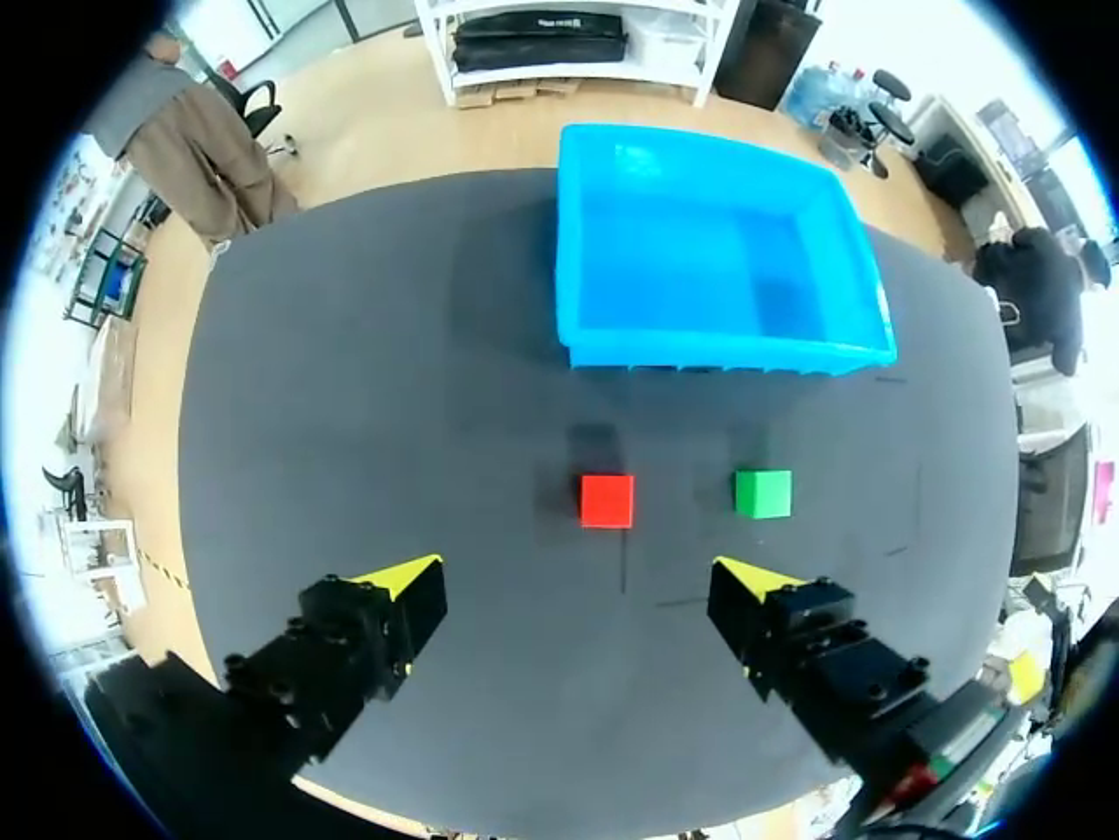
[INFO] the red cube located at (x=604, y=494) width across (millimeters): 29
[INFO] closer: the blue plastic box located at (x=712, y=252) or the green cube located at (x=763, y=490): green cube
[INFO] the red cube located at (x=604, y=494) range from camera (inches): 8
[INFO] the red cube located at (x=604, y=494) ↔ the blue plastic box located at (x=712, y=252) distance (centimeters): 20
